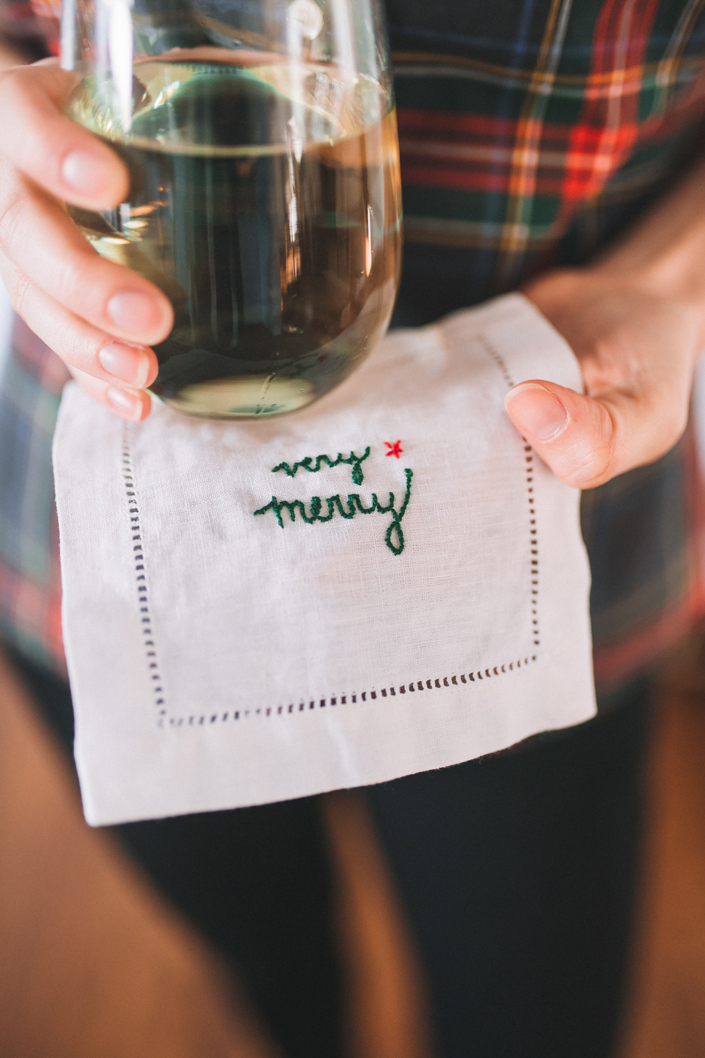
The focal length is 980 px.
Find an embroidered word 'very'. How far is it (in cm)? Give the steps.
Pixel: (330, 462)
Edges: (272, 468), (366, 458)
Apparent size = √((366 - 272)² + (468 - 458)²) = 95 px
True size ≈ 2.8 cm
Distance = focal length × true size / apparent size = 980 × 2.8 / 95 = 28.9 cm
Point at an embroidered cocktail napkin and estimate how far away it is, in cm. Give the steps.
Pixel: (320, 579)
Edges: (75, 689), (557, 482)
Apparent size = √((557 - 75)² + (689 - 482)²) = 525 px
True size ≈ 15.3 cm
Distance = focal length × true size / apparent size = 980 × 15.3 / 525 = 28.6 cm
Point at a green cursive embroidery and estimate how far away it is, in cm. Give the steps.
Pixel: (344, 508)
Edges: (253, 512), (405, 512)
Apparent size = 405 - 253 = 152 px
True size ≈ 4.4 cm
Distance = focal length × true size / apparent size = 980 × 4.4 / 152 = 28.4 cm
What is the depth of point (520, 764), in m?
0.380
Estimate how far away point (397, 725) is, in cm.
29.0
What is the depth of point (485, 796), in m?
0.378
